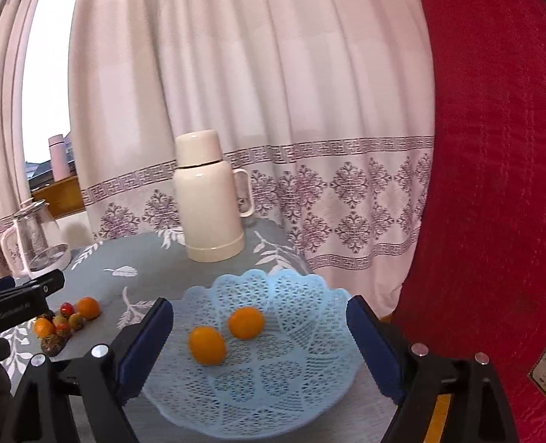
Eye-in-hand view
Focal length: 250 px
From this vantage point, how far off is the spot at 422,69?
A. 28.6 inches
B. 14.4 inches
A
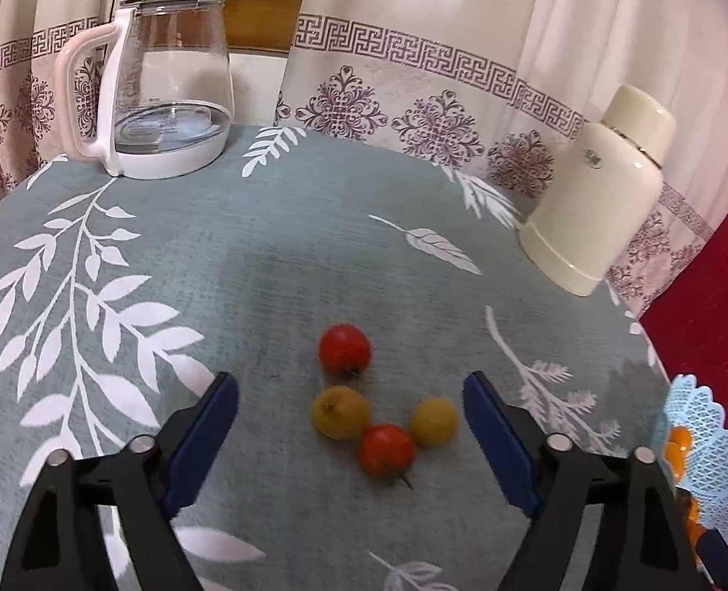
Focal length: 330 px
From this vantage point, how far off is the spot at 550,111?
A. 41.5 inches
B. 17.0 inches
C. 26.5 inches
B
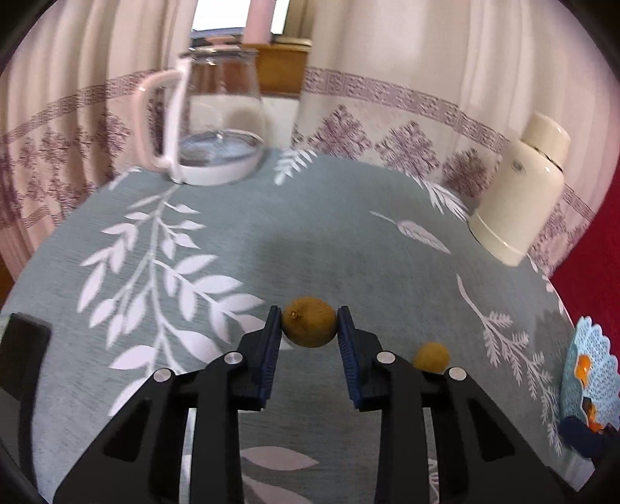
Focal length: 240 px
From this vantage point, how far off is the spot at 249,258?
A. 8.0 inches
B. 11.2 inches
A
